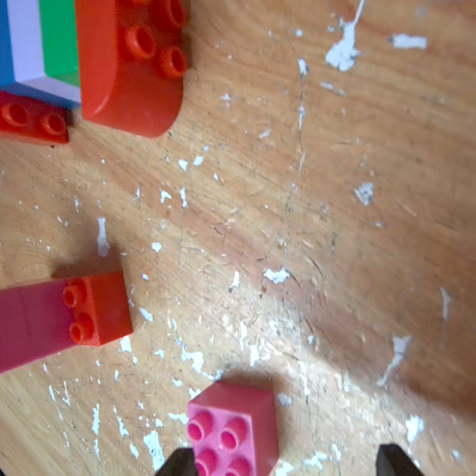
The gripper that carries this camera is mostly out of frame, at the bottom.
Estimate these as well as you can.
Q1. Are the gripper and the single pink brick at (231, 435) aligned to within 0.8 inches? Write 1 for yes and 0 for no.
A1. 0

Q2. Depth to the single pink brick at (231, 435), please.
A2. 5.1 inches

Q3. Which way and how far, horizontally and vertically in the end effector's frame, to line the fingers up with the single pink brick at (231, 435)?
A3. 0.9 inches left / 0.8 inches down

